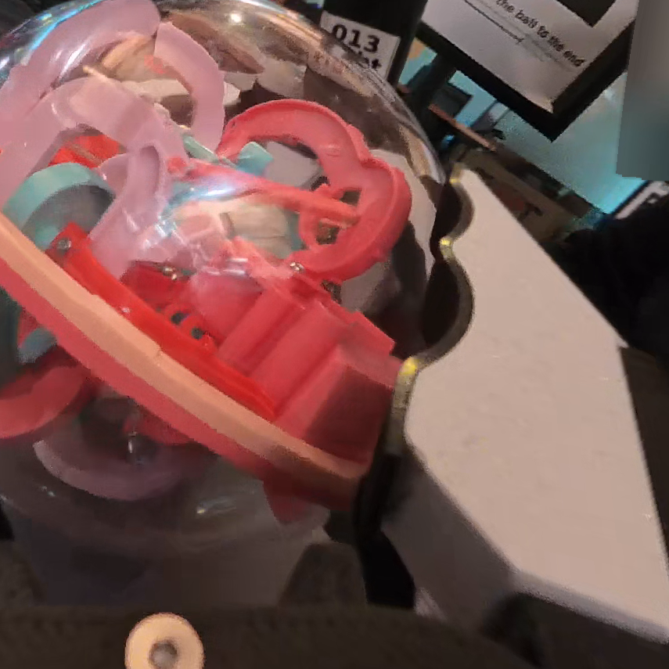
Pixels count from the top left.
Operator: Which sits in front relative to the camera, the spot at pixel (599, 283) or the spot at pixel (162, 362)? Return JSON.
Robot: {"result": "spot at pixel (162, 362)"}
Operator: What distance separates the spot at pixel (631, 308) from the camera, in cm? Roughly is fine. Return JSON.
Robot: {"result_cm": 44}
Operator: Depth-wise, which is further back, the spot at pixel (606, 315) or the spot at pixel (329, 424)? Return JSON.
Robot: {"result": "spot at pixel (606, 315)"}
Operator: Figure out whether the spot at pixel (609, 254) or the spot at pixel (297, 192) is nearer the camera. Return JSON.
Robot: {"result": "spot at pixel (297, 192)"}
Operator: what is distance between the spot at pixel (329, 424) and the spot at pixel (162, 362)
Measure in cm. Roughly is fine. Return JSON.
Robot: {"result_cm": 3}
